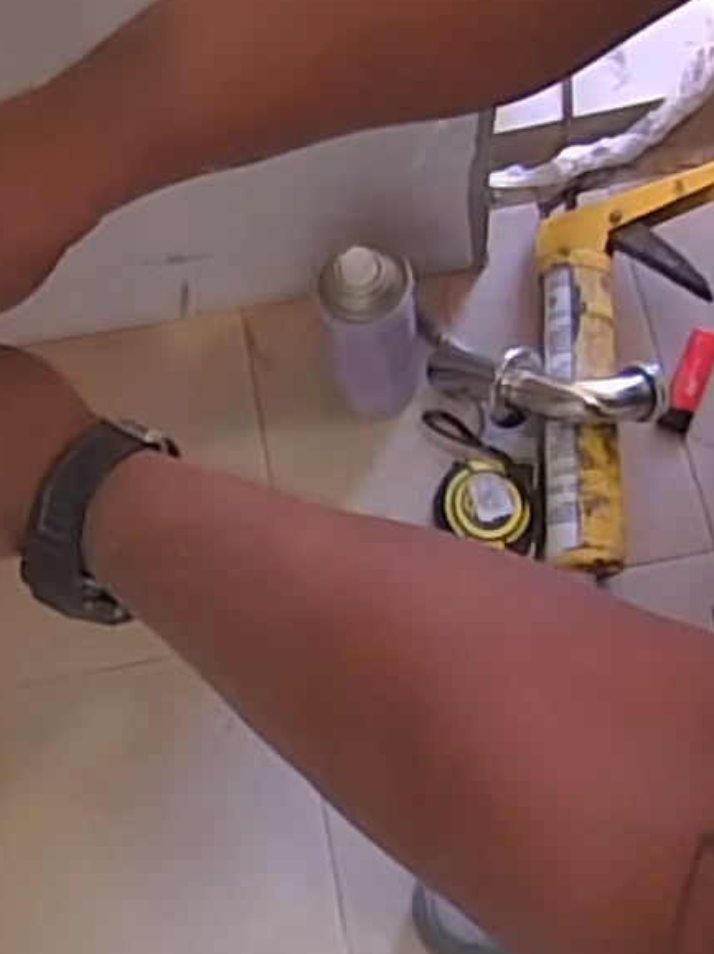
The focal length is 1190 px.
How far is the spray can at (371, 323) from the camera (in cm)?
79.7
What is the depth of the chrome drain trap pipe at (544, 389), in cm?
82.7
